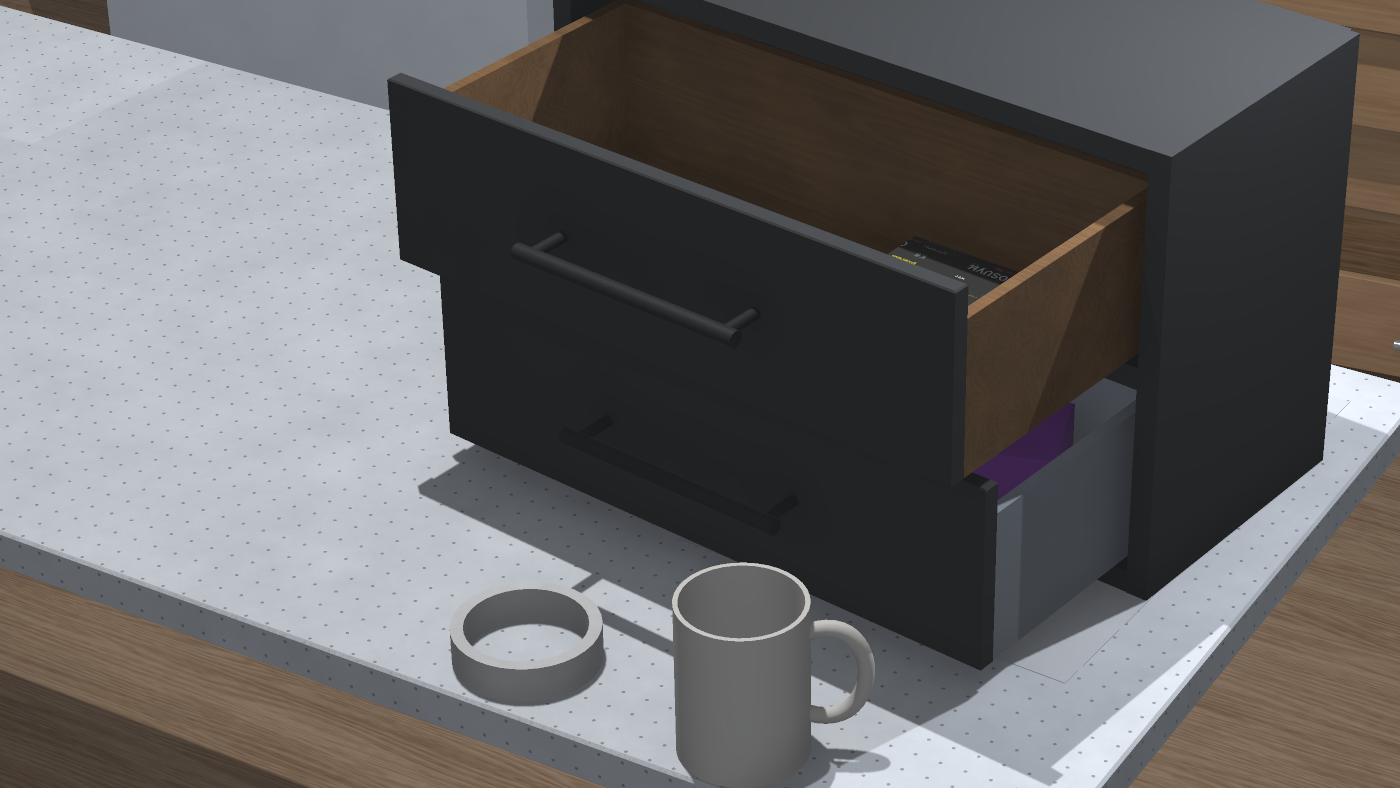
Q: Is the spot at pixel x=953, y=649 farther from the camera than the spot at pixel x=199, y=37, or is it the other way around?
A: The spot at pixel x=199, y=37
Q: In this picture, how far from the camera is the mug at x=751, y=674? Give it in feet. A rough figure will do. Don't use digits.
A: Six feet
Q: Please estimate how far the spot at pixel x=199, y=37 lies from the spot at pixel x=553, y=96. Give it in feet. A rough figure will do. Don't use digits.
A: Five feet
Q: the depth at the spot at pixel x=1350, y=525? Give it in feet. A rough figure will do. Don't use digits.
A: Twelve feet
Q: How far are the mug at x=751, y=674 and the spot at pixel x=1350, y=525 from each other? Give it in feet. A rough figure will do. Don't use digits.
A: Six feet
